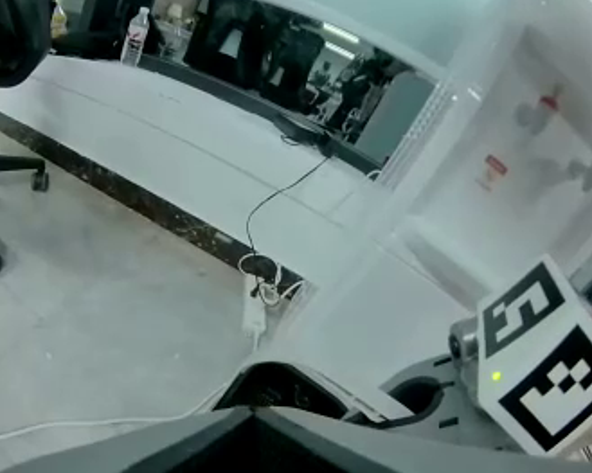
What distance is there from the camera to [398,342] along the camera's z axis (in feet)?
1.41

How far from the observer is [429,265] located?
0.37 m

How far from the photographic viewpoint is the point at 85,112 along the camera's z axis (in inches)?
26.90

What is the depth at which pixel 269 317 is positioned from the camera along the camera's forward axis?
27.22 inches

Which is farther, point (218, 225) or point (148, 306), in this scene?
point (218, 225)

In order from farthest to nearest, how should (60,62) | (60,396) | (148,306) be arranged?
(60,62) → (148,306) → (60,396)

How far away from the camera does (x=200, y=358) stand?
51.1 centimetres

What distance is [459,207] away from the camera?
0.37 metres

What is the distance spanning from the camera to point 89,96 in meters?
0.66

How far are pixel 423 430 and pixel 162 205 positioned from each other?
32.45 inches

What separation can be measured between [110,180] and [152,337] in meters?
0.57

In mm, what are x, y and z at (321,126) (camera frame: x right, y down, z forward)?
(101, -418, 1027)

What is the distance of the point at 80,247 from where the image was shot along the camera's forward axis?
0.57 metres

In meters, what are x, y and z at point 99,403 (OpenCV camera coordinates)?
(-0.331, 0.281, 0.333)

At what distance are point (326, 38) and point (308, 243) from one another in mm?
735

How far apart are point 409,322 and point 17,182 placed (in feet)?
3.71

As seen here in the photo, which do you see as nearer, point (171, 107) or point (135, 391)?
point (135, 391)

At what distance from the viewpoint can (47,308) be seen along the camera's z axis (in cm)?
40.4

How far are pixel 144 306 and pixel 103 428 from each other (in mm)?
286

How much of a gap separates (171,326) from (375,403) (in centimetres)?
50.0

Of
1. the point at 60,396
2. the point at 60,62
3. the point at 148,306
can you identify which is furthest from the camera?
the point at 60,62

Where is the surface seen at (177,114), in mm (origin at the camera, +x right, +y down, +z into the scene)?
(-303, -335, 660)

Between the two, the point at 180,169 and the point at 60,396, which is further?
the point at 180,169
